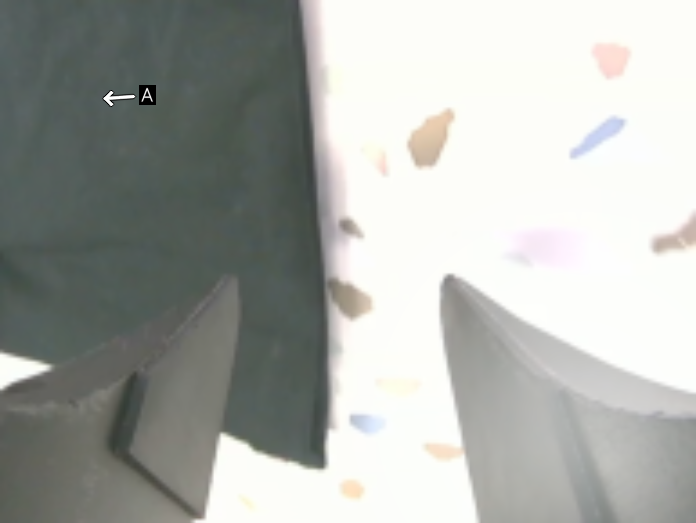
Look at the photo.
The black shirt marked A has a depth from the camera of 8.4 inches.
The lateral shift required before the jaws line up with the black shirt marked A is 3.8 inches to the left.
